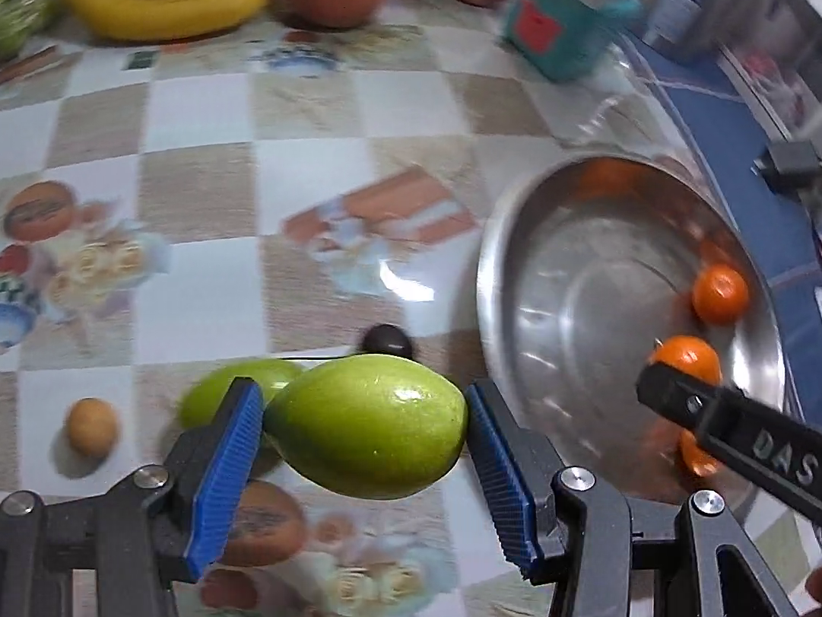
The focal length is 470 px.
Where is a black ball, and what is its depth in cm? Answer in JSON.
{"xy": [385, 338], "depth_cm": 19.9}
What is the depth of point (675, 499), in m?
0.19
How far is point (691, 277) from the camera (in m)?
0.26
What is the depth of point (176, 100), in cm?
26.5
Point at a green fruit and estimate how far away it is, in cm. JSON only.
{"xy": [369, 424], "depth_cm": 10.4}
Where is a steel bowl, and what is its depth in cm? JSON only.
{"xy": [592, 252], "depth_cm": 25.8}
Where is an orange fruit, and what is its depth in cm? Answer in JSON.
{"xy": [719, 293], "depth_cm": 22.5}
